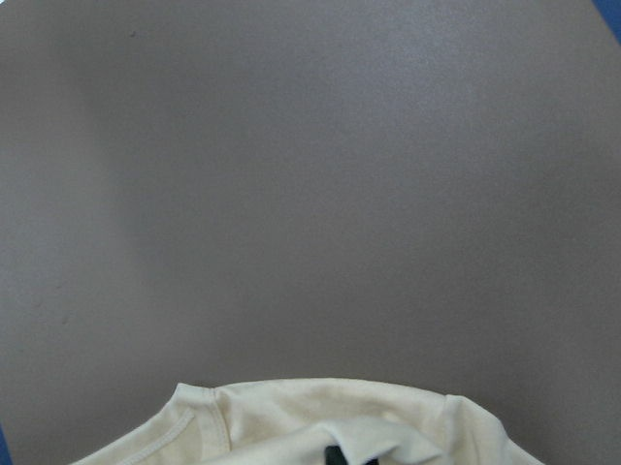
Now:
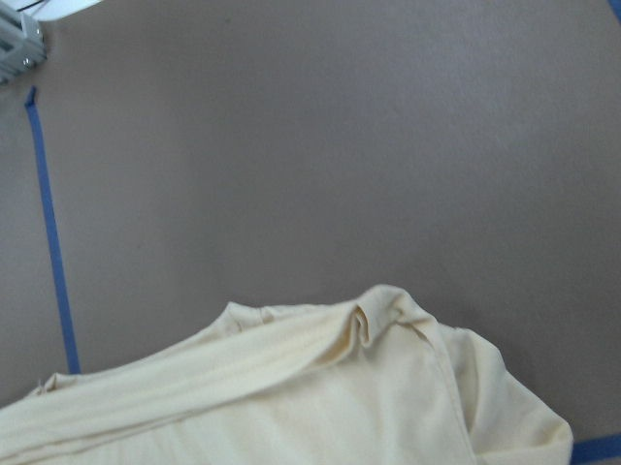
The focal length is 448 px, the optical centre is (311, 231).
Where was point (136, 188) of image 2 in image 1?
[53, 250]
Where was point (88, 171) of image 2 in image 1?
out of view
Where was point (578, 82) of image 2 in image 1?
[554, 87]
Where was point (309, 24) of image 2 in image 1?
[232, 37]
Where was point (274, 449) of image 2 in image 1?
out of view
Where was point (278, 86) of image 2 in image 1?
[206, 115]
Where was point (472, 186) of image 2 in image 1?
[444, 220]
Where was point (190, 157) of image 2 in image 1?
[112, 208]
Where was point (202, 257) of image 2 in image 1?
[141, 327]
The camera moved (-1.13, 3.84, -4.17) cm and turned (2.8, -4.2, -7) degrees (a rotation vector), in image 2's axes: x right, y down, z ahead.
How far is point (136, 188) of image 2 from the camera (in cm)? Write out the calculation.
Same point in image 1: (53, 250)
Lens distortion: small
With the camera's turn undone = (53, 250) rotated by (-2.8, 4.2, 7) degrees = (93, 242)
Disparity in y = 242 − 188 = 54 px
Pixels from centre = 242 − 231 = 11 px
Depth = (focal length × move down − pixels from centre × move ahead) ÷ disparity = (448 × 3.84 − 11 × (-4.17)) ÷ 54 = (1720.32 − (-45.87)) ÷ 54 = 1766.19 ÷ 54 = 32.7 cm
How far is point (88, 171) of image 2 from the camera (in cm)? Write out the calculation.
Same point in image 1: out of view, so can't triangulate
Depth by eye ≈ 34.3 cm
